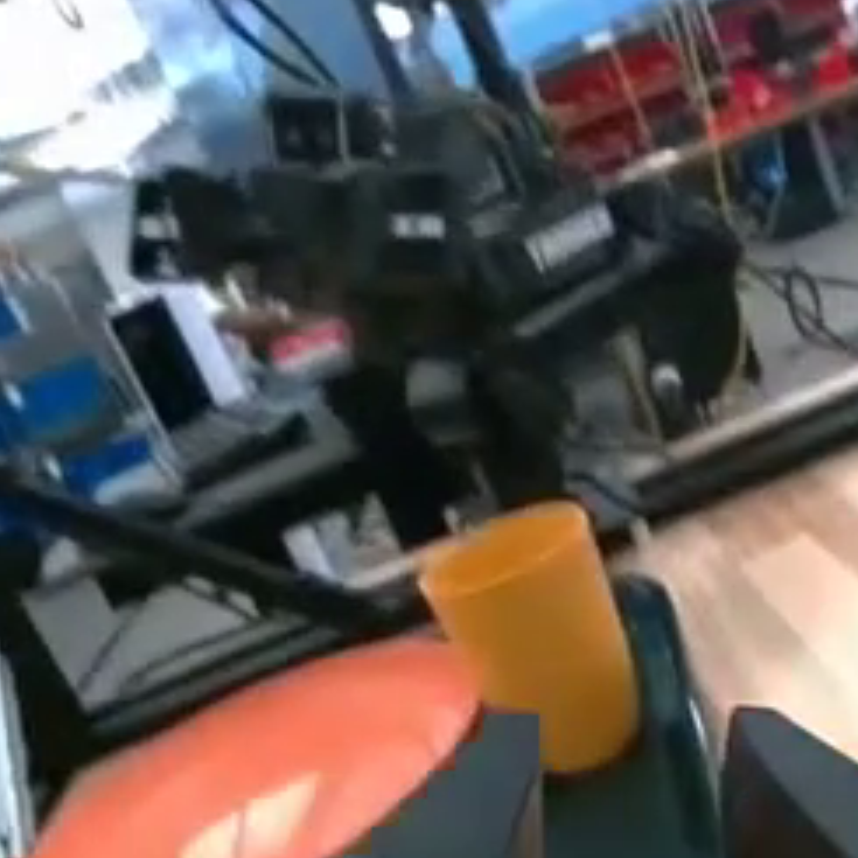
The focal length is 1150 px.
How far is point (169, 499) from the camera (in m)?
1.15
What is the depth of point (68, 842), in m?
0.58
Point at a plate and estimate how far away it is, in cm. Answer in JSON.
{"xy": [250, 821], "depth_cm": 58.4}
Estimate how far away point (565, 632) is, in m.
0.48
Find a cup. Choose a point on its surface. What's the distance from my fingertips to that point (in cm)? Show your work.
Where the fingertips would meet: pixel (629, 764), depth: about 10.9 cm
Cup: pixel (537, 635), depth: about 47.3 cm
Forward = object depth - fingertip depth = 47.3 - 10.9 = 36.4 cm
Right of the fingertips: about -0.3 cm
Down from the fingertips: about 0.9 cm
Total distance = sqrt(forward^2 + right^2 + down^2) = sqrt(36.4^2 + (-0.3)^2 + 0.9^2) = 36.4 cm
